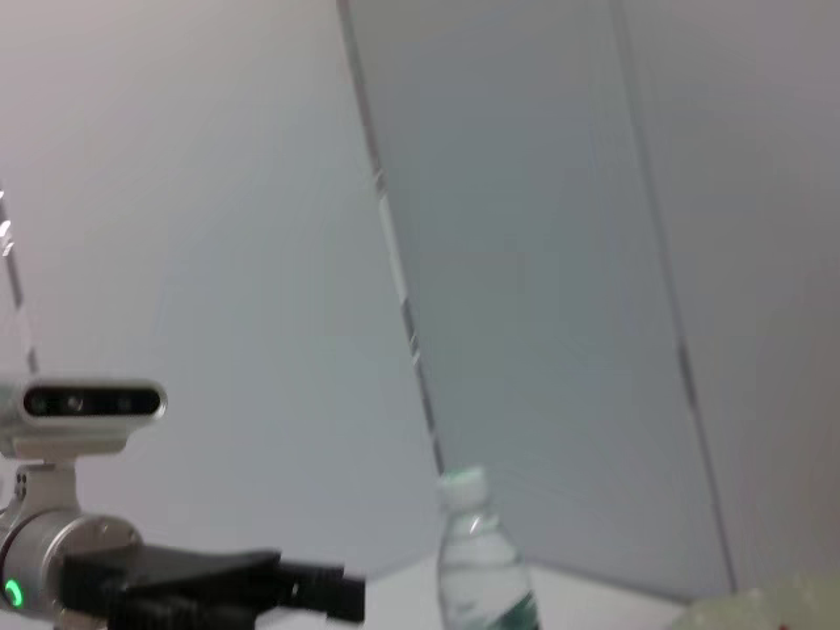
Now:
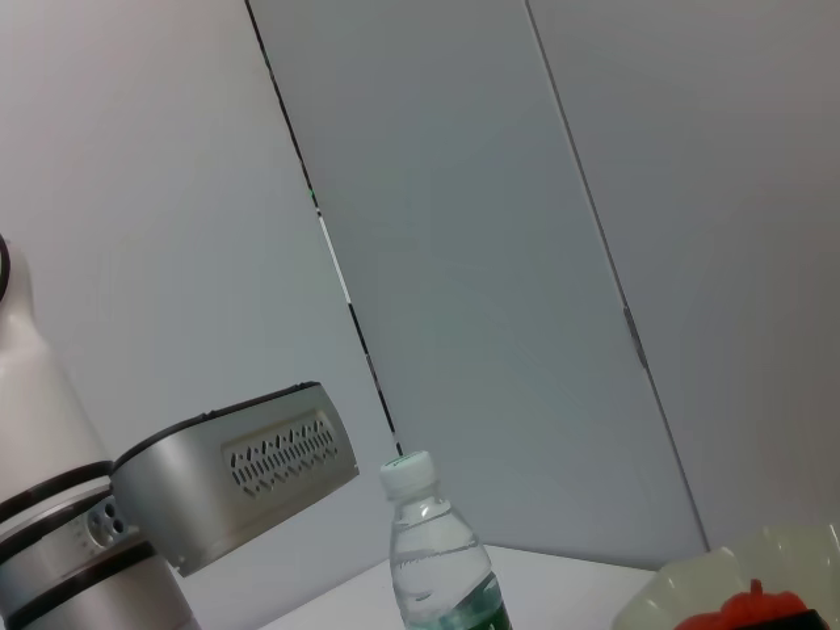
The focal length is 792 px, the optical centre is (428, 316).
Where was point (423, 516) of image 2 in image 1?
[472, 530]
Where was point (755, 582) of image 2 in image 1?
[783, 627]
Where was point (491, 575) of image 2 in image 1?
[530, 595]
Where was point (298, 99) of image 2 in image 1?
[375, 104]
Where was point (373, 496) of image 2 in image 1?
[406, 494]
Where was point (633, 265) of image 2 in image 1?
[693, 308]
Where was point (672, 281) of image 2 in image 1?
[731, 329]
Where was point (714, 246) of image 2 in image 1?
[778, 301]
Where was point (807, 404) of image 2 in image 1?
out of view
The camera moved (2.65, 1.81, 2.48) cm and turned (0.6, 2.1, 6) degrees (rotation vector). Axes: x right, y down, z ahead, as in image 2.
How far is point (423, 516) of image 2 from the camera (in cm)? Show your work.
In image 1: (472, 530)
Lens distortion: small
Without the rotation = (472, 530) rotated by (-0.6, -2.1, -6) degrees = (466, 534)
Shift in x = 466 - 423 = 43 px
Pixels from centre = 466 - 428 = 38 px
Depth = (focal length * move right - pixels from centre * move ahead) / shift = (792 * 2.65 - 38 * 2.48) / 43 = (2098.8 - 94.24) / 43 = 2004.56 / 43 = 46.6 cm
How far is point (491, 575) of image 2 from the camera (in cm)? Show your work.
In image 1: (530, 595)
Lens distortion: small
Without the rotation = (530, 595) rotated by (-0.6, -2.1, -6) degrees = (530, 592)
Shift in x = 530 - 491 = 39 px
Pixels from centre = 530 - 428 = 102 px
Depth = (focal length * move right - pixels from centre * move ahead) / shift = (792 * 2.65 - 102 * 2.48) / 39 = (2098.8 - 252.96) / 39 = 1845.84 / 39 = 47.3 cm
